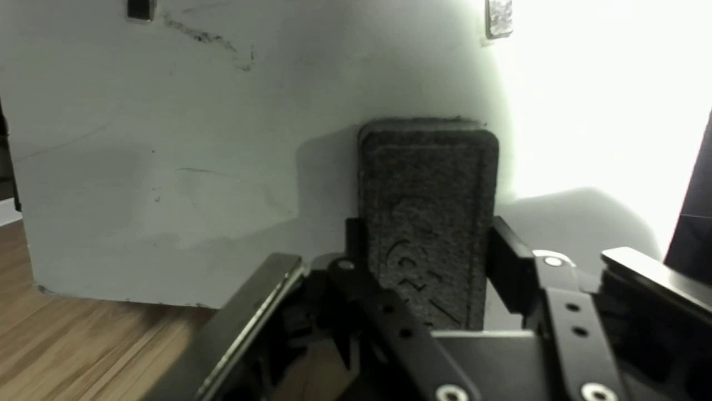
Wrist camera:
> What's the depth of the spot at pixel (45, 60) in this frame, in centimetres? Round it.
About 18 cm.
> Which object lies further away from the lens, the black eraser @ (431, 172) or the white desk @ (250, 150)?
The white desk.
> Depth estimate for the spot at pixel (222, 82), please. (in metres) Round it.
About 0.17 m.
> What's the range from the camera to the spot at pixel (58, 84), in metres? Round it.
About 0.18 m.
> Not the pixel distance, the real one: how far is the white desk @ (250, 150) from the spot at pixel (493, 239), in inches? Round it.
About 4 in.
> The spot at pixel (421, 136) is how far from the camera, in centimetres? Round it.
About 14 cm.
